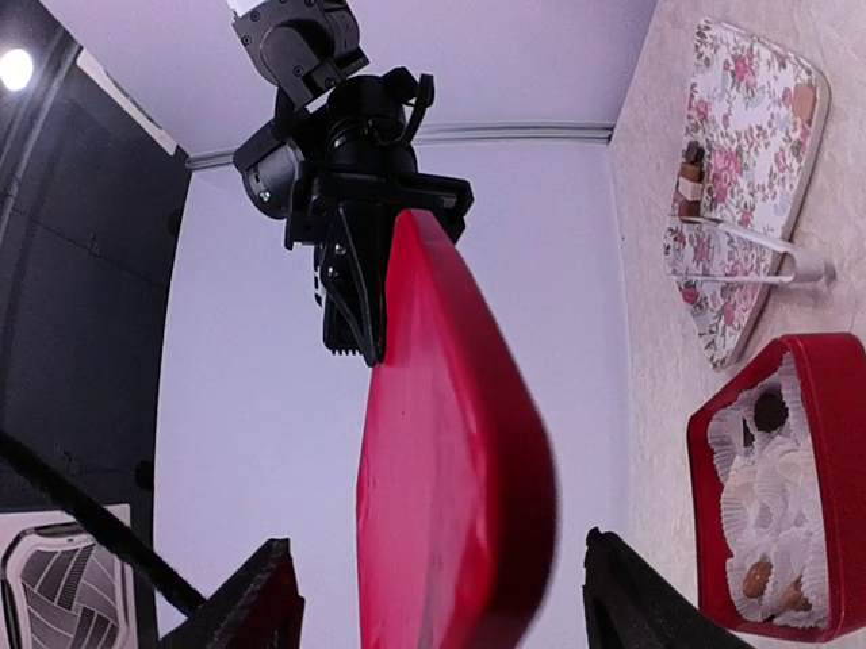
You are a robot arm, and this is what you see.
Is the horizontal gap from the red box seen at (831, 358) to the right edge bigger than half the image width?
no
In standard image coordinates, is the x value of the red box seen at (831, 358) less than half the image width?
no
